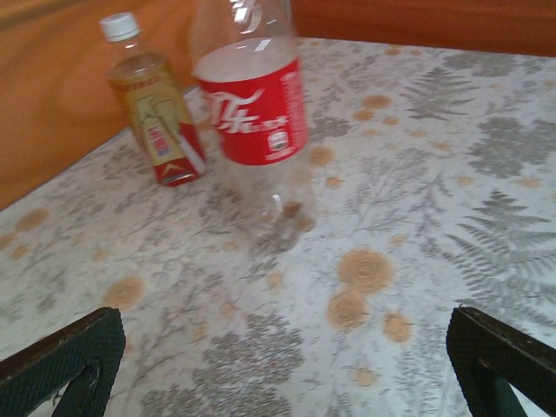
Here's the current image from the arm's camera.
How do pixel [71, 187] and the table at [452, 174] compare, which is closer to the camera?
The table at [452, 174].
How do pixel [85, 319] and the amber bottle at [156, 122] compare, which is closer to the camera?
Pixel [85, 319].
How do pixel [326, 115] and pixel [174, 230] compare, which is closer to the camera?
Pixel [174, 230].
